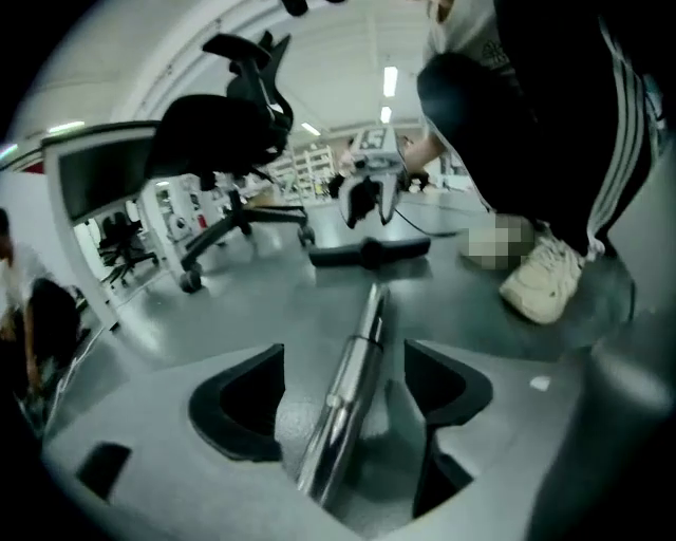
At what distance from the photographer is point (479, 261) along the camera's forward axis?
0.858 ft

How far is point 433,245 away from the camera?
1.193 feet

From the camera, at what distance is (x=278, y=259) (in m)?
0.442

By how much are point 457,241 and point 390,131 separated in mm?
310

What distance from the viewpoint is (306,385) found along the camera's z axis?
151mm

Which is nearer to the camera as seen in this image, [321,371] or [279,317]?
[321,371]

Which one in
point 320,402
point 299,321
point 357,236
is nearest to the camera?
point 320,402

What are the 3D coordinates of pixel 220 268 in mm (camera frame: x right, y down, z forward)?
(-412, 0, 467)

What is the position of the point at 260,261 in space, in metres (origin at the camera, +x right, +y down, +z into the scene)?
(-0.245, -0.022, 0.453)

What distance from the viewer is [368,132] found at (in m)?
0.238

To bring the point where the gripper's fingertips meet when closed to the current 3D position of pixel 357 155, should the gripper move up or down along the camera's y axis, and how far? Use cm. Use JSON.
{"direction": "up", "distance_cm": 25.4}

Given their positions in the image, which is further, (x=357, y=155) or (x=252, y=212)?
(x=252, y=212)

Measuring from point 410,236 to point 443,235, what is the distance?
9.5cm

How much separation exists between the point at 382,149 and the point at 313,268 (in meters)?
0.275

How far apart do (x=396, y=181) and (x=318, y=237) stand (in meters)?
0.359

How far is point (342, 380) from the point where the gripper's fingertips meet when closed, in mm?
68

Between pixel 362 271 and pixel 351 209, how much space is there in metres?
0.124

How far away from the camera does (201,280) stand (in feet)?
1.317

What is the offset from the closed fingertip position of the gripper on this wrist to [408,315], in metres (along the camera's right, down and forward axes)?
(0.085, 0.012, 0.098)

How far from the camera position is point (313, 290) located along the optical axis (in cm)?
29.6

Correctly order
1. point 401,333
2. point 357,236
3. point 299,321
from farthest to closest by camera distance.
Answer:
point 357,236 → point 299,321 → point 401,333

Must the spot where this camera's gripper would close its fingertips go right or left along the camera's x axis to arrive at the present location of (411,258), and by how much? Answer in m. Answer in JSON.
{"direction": "right", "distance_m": 0.142}

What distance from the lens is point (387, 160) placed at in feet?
0.780

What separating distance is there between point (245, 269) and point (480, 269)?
0.570 m

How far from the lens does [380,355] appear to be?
152 millimetres

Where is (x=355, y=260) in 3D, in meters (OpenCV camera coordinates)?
(0.029, -0.017, 0.325)

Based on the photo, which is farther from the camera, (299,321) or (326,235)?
(326,235)
